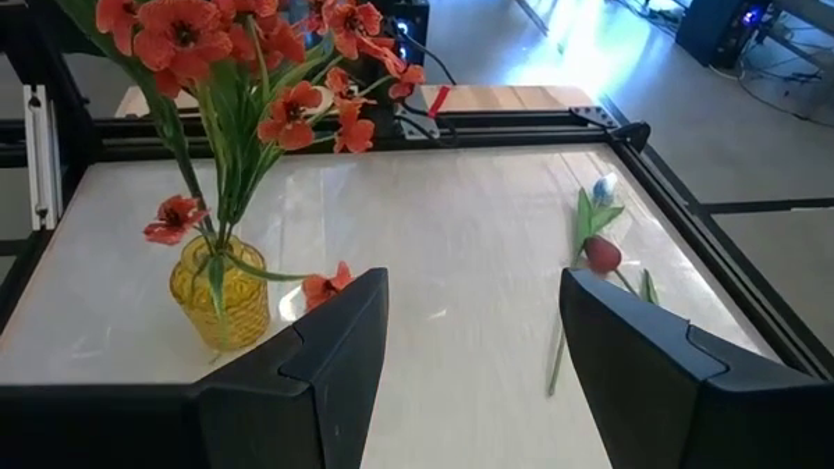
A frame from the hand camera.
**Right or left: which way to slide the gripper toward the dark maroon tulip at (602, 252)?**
Hmm, right.

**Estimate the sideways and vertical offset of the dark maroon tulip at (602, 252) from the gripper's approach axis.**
The gripper should go 16.5 cm to the right and 16.3 cm down.

